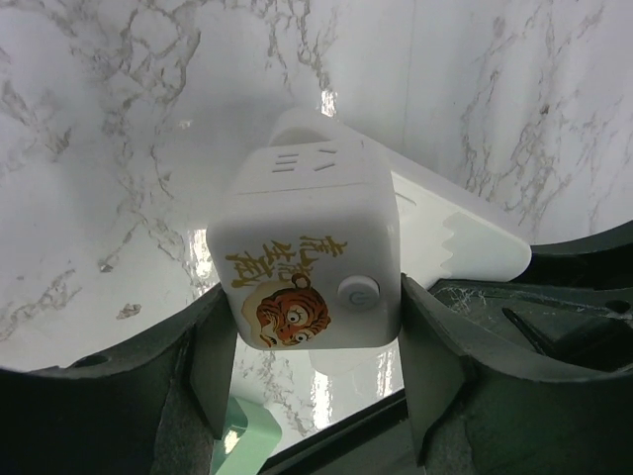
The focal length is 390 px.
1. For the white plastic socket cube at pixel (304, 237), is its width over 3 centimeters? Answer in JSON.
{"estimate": true}
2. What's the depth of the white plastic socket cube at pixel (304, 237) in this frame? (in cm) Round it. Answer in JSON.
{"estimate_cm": 11}
